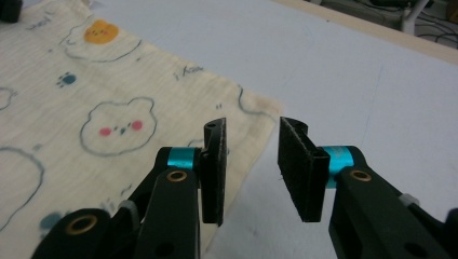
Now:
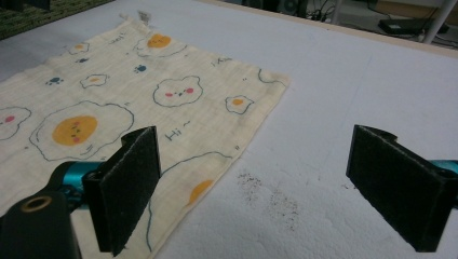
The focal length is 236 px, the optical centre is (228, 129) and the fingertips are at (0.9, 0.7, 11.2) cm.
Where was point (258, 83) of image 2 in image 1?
[237, 115]
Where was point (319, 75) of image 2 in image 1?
[318, 98]
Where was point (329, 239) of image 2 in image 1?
out of view
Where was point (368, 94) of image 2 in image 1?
[381, 130]
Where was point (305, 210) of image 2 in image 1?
out of view
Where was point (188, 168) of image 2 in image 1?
out of view
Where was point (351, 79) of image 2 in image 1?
[359, 104]
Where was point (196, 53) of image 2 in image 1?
[153, 56]
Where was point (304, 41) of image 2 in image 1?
[298, 39]
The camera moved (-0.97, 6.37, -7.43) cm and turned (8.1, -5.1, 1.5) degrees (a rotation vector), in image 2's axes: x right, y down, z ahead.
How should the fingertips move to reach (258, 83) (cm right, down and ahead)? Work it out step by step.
Same point in image 1: (237, 115)
Lens distortion: small
With the camera's turn undone = (237, 115) rotated by (-8.1, 5.1, -1.5) degrees = (258, 148)
Disparity in y = 148 - 83 = 65 px
Pixels from centre = 148 - 129 = 19 px
Depth = (focal length × move down - pixels from centre × move ahead) / disparity = (236 × 6.37 - 19 × (-7.43)) / 65 = (1503.32 - (-141.17)) / 65 = 1644.49 / 65 = 25.3 cm
Right of the camera = (x - centre x) × depth / focal length = (258 - 228) × 25.3 / 236 = 3.2 cm
Down from the camera = (y - centre y) × depth / focal length = (83 - 129) × 25.3 / 236 = -4.9 cm
Offset = (right, down, depth) - fingertips = (3.2, -4.9, 25.3) - (0.9, 0.7, 11.2) = (2.3, -5.6, 14.1) cm
Would the fingertips close on that exact spot? no
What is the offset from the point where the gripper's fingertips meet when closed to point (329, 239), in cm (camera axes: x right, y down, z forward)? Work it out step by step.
Same point in image 1: out of view, so can't triangulate
Depth ≈ 14.1 cm
Right of the camera = (x - centre x) × depth / focal length = (329 - 228) × 14.1 / 236 = 6.0 cm
Down from the camera = (y - centre y) × depth / focal length = (239 - 129) × 14.1 / 236 = 6.6 cm
Offset = (right, down, depth) - fingertips = (6.0, 6.6, 14.1) - (0.9, 0.7, 11.2) = (5.1, 5.9, 2.9) cm
Would the fingertips close on that exact spot? no
